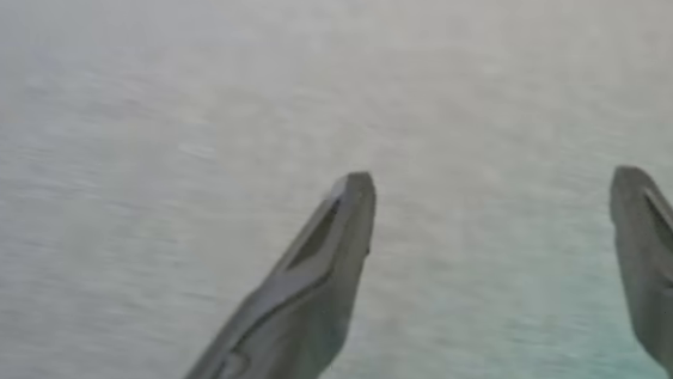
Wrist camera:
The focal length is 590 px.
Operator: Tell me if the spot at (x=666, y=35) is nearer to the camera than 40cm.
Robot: yes
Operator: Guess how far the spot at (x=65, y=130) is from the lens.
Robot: 19.5cm
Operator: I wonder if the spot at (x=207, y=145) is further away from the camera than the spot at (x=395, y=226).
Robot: yes
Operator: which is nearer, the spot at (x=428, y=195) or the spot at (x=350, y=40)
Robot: the spot at (x=428, y=195)
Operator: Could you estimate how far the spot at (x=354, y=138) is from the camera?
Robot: 17.4cm
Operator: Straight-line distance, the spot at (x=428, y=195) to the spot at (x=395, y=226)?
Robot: 1.3cm
